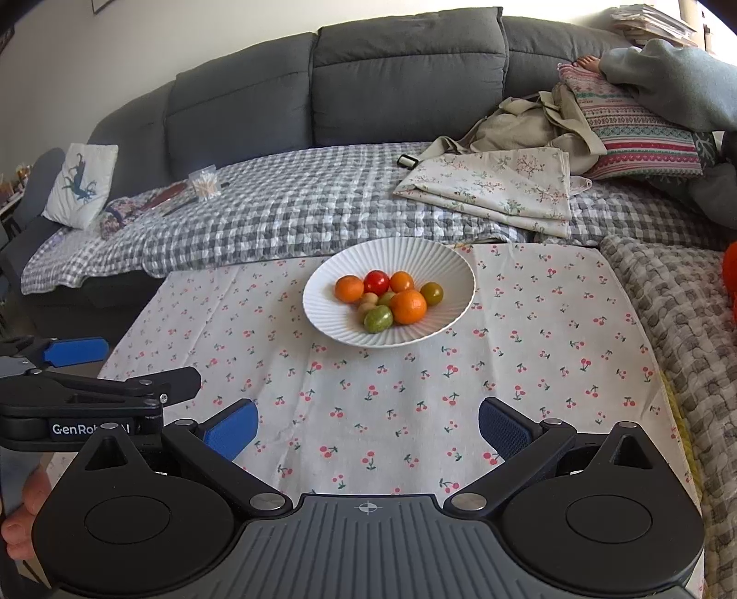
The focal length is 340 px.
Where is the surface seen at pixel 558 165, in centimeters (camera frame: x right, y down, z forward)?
(35.1, -28.3, 52.3)

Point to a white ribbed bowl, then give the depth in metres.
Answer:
(332, 330), 0.384 metres

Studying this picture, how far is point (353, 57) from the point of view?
807 mm

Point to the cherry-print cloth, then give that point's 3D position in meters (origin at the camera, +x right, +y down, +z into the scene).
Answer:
(507, 369), at (0.147, 0.054, 0.344)

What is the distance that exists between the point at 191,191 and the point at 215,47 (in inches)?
26.54

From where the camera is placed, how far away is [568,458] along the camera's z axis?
0.247 feet

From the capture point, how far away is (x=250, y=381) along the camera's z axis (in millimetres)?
391

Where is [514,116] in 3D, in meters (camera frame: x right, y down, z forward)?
(0.350, -0.488, 0.674)

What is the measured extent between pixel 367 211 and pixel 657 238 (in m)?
0.53

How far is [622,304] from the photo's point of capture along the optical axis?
0.34 metres

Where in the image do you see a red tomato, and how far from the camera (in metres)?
[377,282], 0.435 metres

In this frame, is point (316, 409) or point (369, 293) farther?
point (369, 293)

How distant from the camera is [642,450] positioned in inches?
2.39

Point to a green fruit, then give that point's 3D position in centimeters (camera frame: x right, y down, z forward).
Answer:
(379, 319), at (1.0, 0.1, 37.7)

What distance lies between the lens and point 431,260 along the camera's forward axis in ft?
1.51

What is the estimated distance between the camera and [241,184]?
2.496ft

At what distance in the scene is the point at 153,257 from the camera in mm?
628

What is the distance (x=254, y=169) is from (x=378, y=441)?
842 millimetres

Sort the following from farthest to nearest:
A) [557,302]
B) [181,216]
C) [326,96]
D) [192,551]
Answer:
1. [326,96]
2. [181,216]
3. [557,302]
4. [192,551]

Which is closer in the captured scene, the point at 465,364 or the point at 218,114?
the point at 465,364

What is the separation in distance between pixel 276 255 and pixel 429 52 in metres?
0.73
